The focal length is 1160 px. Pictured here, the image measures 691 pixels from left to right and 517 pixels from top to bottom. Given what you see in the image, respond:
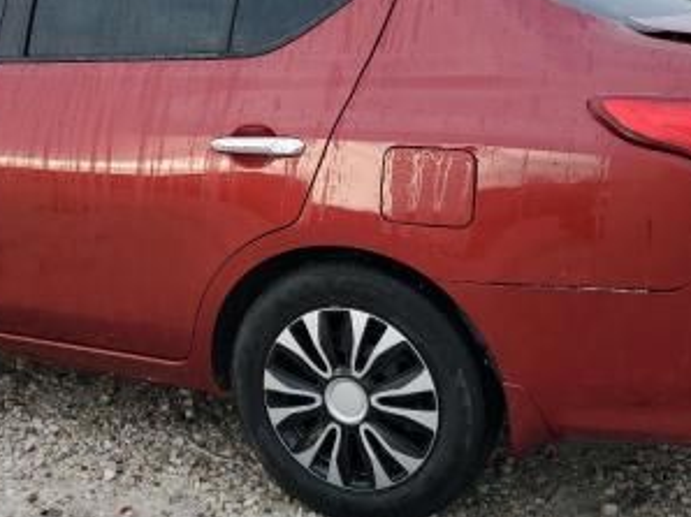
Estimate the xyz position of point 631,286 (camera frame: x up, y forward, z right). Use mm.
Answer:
(-58, 2563, 608)

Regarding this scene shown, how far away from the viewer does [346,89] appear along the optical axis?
9.10 ft

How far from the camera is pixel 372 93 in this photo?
275cm

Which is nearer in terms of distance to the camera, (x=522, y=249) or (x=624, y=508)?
(x=522, y=249)

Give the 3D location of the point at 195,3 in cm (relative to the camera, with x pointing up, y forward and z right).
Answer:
(67, 303, -39)

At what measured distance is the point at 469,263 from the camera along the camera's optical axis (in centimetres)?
265

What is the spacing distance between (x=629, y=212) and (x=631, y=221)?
20 mm

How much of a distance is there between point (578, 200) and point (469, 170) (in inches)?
9.7

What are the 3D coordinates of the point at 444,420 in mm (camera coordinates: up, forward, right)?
(-384, 2803, 230)

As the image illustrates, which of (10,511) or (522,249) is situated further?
(10,511)

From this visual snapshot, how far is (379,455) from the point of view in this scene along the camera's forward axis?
9.56 feet

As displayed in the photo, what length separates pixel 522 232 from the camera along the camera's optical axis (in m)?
2.60

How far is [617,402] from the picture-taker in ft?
8.77

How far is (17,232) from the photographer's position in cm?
316

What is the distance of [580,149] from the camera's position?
255 centimetres

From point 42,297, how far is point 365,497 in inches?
41.3

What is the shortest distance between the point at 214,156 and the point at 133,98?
12.3 inches

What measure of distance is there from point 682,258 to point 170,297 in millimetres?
1271

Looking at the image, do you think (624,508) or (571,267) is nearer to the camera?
(571,267)

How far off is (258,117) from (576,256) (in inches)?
32.6

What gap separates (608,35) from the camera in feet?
8.69
